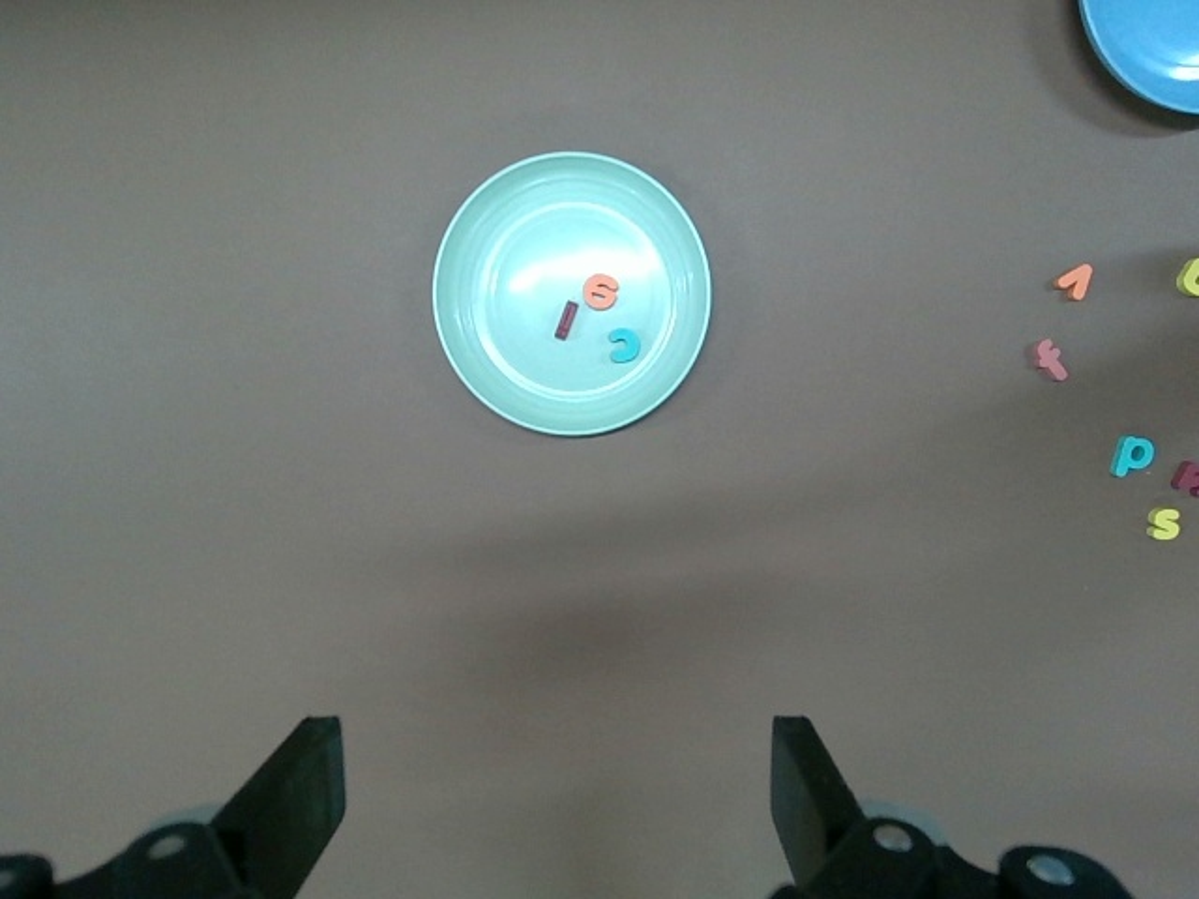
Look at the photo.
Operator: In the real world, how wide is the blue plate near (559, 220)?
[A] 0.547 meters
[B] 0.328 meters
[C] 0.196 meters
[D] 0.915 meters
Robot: [C] 0.196 meters
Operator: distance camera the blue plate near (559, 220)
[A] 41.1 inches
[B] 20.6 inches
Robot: [B] 20.6 inches
